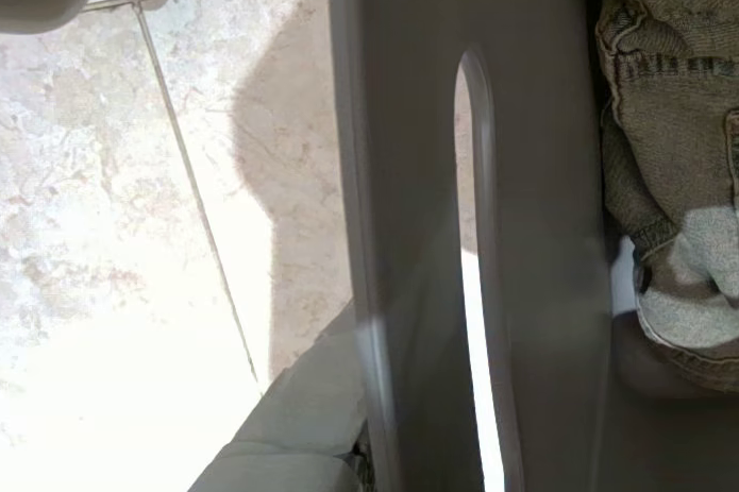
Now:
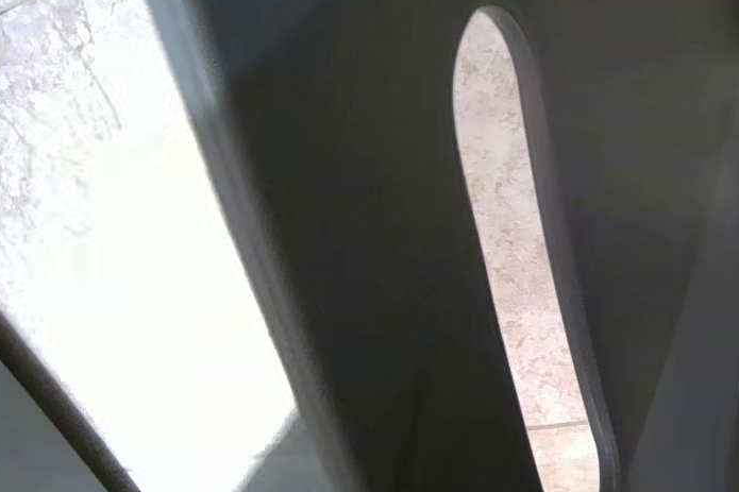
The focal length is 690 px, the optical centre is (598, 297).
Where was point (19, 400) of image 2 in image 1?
out of view
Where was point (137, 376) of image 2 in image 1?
out of view
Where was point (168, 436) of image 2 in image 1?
out of view
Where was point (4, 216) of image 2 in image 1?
out of view
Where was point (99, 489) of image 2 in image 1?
out of view
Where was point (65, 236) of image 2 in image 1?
out of view
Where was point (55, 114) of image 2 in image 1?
out of view
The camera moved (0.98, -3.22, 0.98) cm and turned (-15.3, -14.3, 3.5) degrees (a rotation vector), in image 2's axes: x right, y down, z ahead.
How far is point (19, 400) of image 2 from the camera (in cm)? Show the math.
Match in image 1: out of view, so can't triangulate
Depth: about 58.1 cm
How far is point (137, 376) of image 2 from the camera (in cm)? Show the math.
Match in image 1: out of view, so can't triangulate
Depth: about 57.7 cm
